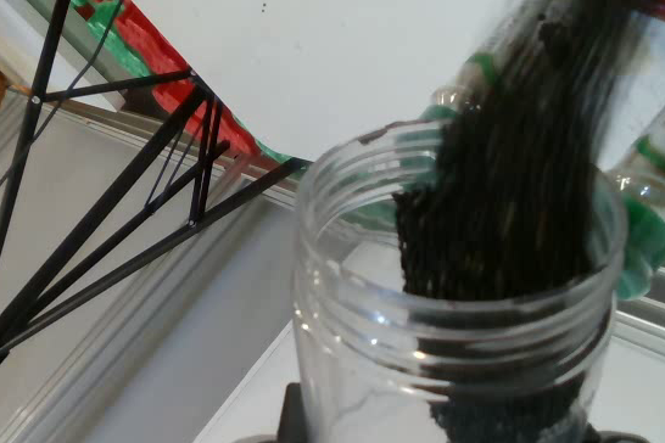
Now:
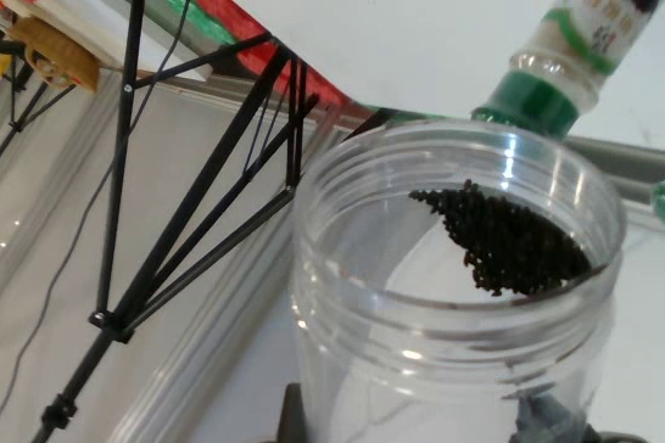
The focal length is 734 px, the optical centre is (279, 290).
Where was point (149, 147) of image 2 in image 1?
[48, 173]
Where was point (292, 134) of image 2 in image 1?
[200, 175]
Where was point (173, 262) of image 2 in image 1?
[63, 283]
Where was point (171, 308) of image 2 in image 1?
[51, 337]
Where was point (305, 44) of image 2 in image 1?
[224, 81]
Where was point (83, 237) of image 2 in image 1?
out of view
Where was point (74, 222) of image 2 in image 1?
out of view
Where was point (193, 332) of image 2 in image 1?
[72, 363]
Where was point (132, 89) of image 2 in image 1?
[39, 101]
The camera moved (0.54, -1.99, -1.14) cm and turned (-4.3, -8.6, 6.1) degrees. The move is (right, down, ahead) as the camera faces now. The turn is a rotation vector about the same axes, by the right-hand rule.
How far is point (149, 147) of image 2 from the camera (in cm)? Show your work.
Match in image 1: (48, 173)
Lens distortion: small
With the camera's turn undone = (48, 173) rotated by (4.3, 8.6, -6.1) degrees = (148, 140)
Shift in y = 140 - 147 = -7 px, too small to triangulate
Depth ≈ 214.8 cm
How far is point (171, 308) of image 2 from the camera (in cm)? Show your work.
Match in image 1: (51, 337)
Lens distortion: small
With the camera's turn undone = (51, 337) rotated by (4.3, 8.6, -6.1) degrees = (171, 299)
Shift in y = 299 - 308 = -9 px, too small to triangulate
Depth ≈ 141.6 cm
